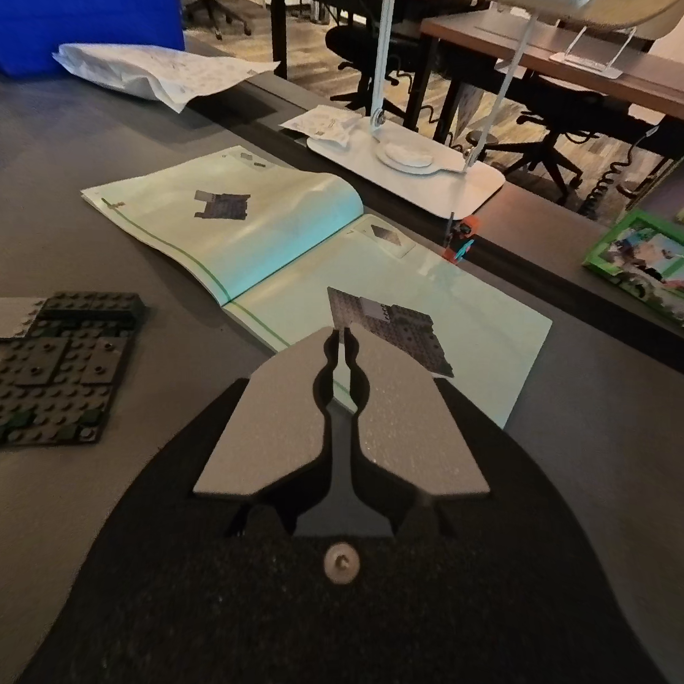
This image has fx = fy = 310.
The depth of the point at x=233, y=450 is 0.072 metres.
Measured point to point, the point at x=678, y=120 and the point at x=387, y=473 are 1.609 metres apart.
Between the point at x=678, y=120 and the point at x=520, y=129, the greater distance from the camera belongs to the point at x=520, y=129.
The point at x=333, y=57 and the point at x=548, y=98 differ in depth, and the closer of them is the point at x=548, y=98.
